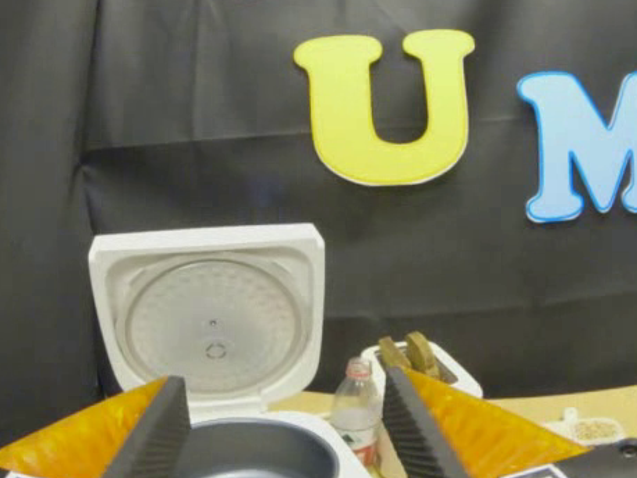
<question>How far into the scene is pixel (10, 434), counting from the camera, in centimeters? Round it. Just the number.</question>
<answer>67</answer>
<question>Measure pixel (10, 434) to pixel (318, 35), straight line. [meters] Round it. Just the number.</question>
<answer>1.15</answer>
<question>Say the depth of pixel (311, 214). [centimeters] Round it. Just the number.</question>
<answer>87</answer>
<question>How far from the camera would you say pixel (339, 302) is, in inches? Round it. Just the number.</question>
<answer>35</answer>
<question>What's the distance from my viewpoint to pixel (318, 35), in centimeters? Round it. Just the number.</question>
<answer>82</answer>
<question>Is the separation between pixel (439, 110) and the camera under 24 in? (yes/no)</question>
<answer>no</answer>
